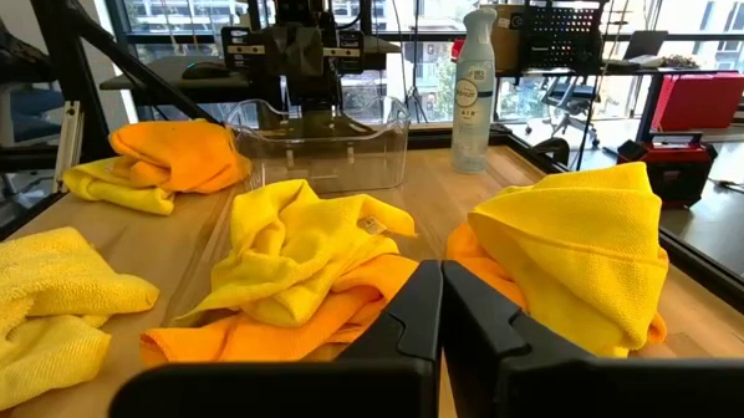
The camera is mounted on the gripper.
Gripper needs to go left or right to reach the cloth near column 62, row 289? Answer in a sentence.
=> The lateral correction needed for the cloth near column 62, row 289 is to the left.
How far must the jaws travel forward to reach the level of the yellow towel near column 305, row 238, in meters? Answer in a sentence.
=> Measured along the approach axis, the fingertips are short of the yellow towel near column 305, row 238 by 0.230 m.
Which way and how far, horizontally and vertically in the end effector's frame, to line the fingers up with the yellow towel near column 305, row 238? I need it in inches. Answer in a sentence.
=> The sideways and vertical offset from the gripper's axis to the yellow towel near column 305, row 238 is 3.9 in left and 3.7 in down.
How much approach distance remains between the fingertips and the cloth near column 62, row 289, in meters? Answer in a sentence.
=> Along where the gripper points, the separation between its tips and the cloth near column 62, row 289 is 0.172 m.
